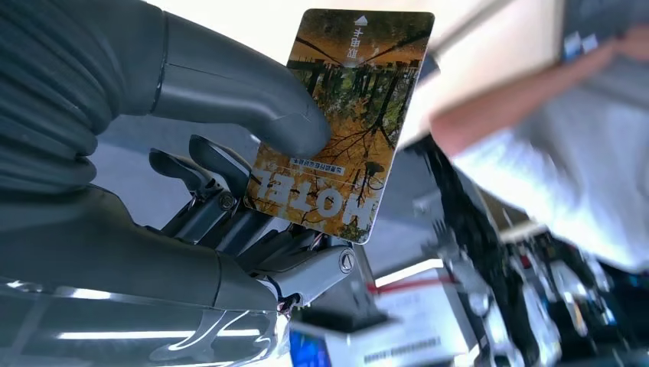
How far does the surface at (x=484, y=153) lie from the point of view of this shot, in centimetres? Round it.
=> I'd say 48 centimetres.
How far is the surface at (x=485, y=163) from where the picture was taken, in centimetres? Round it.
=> Close to 49 centimetres.
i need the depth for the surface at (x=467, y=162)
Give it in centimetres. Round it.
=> That's 50 centimetres.
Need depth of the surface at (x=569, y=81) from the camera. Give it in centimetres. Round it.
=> I'd estimate 47 centimetres.
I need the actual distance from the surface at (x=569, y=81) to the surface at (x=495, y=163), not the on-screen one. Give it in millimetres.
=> I get 158 millimetres.
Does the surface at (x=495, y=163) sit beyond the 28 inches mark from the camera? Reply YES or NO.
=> NO
